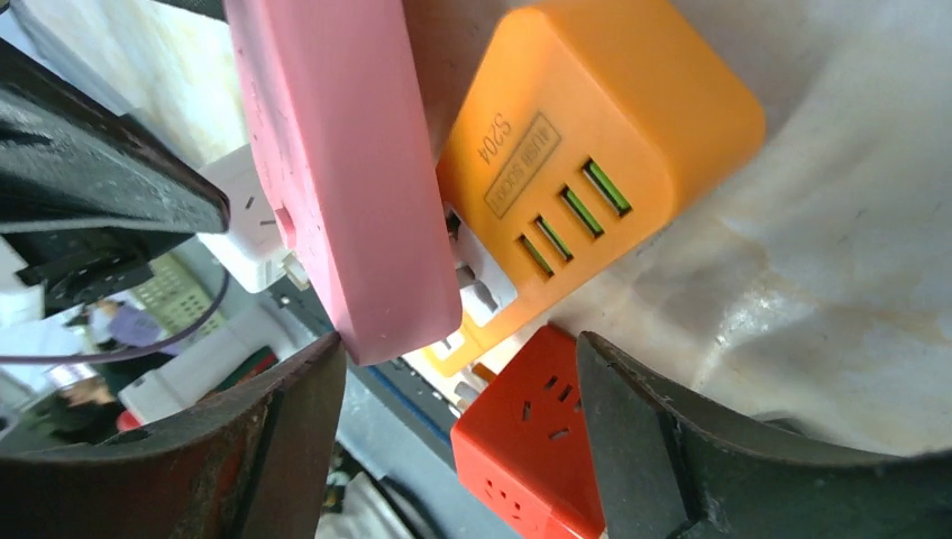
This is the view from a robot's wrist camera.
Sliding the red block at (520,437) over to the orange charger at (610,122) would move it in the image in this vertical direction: up.
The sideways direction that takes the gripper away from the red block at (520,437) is left.
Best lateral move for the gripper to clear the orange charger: left.
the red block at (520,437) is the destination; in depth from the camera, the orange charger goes farther
